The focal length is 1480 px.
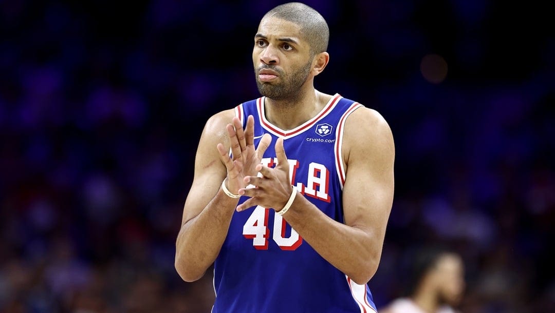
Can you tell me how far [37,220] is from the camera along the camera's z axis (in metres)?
20.3

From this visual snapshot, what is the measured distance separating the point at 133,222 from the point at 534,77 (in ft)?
23.7

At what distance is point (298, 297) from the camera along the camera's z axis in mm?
7883

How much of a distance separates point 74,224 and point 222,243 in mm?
12703

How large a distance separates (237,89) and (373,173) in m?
15.4

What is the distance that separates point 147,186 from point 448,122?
482 centimetres

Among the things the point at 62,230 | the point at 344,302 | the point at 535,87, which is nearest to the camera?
the point at 344,302

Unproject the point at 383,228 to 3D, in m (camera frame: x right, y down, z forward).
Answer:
(0.57, 0.39, 7.96)

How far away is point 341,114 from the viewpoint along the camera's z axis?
862 cm

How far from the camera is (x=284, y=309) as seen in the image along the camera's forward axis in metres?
7.89

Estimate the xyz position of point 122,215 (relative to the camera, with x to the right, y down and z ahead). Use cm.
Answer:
(-218, 83, 2083)

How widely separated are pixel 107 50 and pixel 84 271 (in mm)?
5505

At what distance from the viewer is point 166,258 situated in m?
20.2

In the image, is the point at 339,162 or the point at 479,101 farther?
the point at 479,101

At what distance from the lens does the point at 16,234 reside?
784 inches

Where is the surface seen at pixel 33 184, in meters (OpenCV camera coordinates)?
(-3.48, 0.41, 21.16)

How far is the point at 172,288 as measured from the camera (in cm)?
1936

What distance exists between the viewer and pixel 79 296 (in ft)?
60.3

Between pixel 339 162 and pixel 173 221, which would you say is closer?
pixel 339 162

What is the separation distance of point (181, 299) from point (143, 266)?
0.90 m

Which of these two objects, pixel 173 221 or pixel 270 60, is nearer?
pixel 270 60

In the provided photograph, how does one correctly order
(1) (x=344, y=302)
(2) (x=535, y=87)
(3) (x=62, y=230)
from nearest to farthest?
(1) (x=344, y=302) < (3) (x=62, y=230) < (2) (x=535, y=87)

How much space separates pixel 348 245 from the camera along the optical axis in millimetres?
7430
